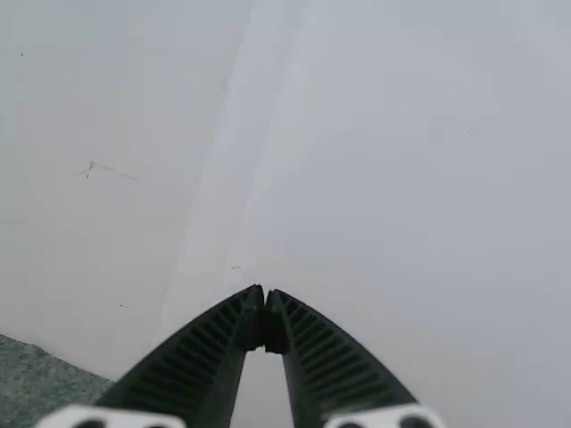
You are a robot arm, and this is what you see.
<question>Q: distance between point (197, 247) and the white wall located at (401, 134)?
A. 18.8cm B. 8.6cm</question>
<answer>A</answer>
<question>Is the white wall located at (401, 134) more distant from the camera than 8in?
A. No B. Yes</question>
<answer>B</answer>
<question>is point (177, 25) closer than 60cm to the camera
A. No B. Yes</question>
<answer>B</answer>
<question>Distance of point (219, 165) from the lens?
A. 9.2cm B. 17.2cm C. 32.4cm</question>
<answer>C</answer>
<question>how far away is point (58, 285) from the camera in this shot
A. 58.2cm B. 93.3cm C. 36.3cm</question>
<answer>C</answer>
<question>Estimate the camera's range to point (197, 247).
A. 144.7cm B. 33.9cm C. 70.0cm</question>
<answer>B</answer>
